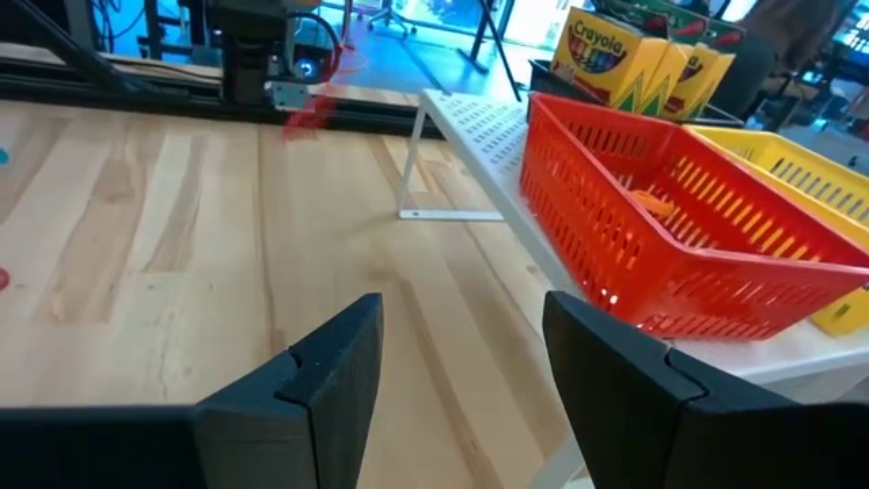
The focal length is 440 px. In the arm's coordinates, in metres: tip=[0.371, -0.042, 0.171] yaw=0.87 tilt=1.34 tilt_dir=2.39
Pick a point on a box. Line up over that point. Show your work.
Box: at (611, 60)
Spot straight below the gripper: below the picture
Error right in the picture ≈ 0.107 m
Error up in the picture ≈ 0.236 m
Picture right, in the arm's axes = (cos(yaw), sin(yaw)) = (cos(0.87), sin(0.87)) = (0.645, 0.764)
Picture up, in the arm's axes = (-sin(yaw), cos(yaw)) = (-0.764, 0.645)
Move = error right * picture right + error up * picture up = 0.107 * (0.645, 0.764) + 0.236 * (-0.764, 0.645) = (-0.111, 0.234) m
New position = tip + move = (0.371, -0.042) + (-0.111, 0.234) = (0.260, 0.192) m
Distance to move = sqrt((-0.111)^2 + 0.234^2) = 0.259 m
Lined up already (within 0.02 m)? 0.259 >= 0.02, so no
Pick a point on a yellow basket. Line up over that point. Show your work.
Yellow basket: at (809, 178)
Spot straight below the gripper: below the picture
Error right in the picture ≈ 0.266 m
Error up in the picture ≈ 0.204 m
Picture right, in the arm's axes = (cos(yaw), sin(yaw)) = (cos(0.87), sin(0.87)) = (0.645, 0.764)
Picture up, in the arm's axes = (-sin(yaw), cos(yaw)) = (-0.764, 0.645)
Move = error right * picture right + error up * picture up = 0.266 * (0.645, 0.764) + 0.204 * (-0.764, 0.645) = (0.016, 0.335) m
New position = tip + move = (0.371, -0.042) + (0.016, 0.335) = (0.387, 0.293) m
Distance to move = sqrt(0.016^2 + 0.335^2) = 0.335 m
Lined up already (within 0.02 m)? 0.335 >= 0.02, so no
